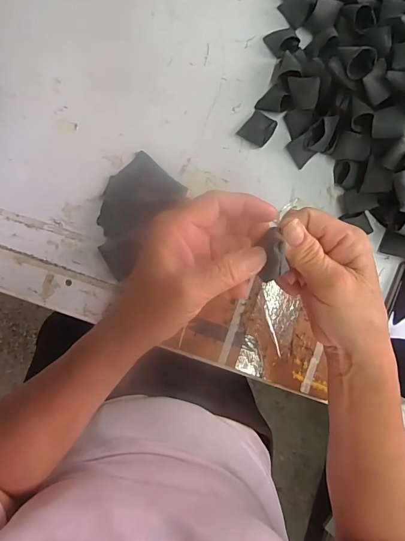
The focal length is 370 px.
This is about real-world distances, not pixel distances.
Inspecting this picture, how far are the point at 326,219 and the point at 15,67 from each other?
1.515 feet

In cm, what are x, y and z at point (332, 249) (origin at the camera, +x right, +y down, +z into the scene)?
(8.7, -1.4, 24.8)

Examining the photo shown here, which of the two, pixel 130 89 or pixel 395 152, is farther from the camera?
pixel 130 89

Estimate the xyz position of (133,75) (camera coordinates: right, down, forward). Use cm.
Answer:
(-9.1, -26.0, 49.1)

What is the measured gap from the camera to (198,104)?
492mm

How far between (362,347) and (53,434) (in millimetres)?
236

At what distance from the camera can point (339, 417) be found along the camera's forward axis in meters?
0.298

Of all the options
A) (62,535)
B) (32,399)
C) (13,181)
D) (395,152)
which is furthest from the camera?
(13,181)

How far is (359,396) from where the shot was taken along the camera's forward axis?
0.900 feet

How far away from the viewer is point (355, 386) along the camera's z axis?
27.2cm

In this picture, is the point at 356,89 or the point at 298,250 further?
the point at 356,89

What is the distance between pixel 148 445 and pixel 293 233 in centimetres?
27.9

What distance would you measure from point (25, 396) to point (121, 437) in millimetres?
152

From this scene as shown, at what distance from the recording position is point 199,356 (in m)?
0.442

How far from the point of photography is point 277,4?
522mm

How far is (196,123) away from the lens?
0.489m

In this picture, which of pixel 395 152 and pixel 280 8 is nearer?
pixel 395 152

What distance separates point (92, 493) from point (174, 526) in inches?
2.56

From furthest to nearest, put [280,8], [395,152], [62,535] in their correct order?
[280,8] > [395,152] > [62,535]

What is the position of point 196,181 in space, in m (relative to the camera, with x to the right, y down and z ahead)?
(-0.008, -0.116, 0.479)

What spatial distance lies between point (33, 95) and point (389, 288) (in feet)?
1.716

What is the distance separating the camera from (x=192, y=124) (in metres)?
0.489

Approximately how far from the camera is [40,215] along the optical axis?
1.521 feet
